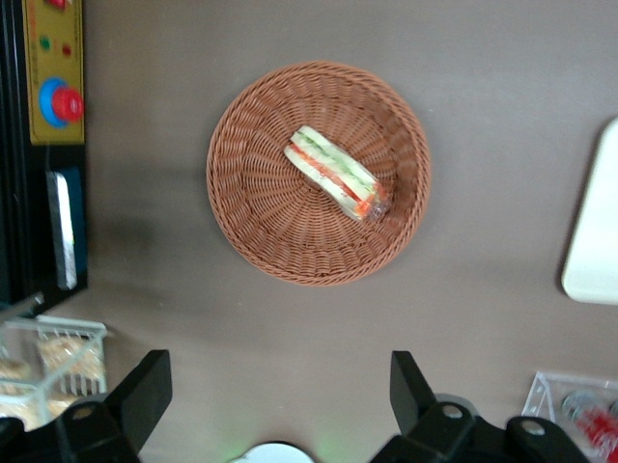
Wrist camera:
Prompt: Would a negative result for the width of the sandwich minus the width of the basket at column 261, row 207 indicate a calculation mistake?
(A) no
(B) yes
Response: (A)

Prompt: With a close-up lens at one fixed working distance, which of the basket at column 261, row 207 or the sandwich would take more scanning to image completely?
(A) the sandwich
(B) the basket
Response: (B)

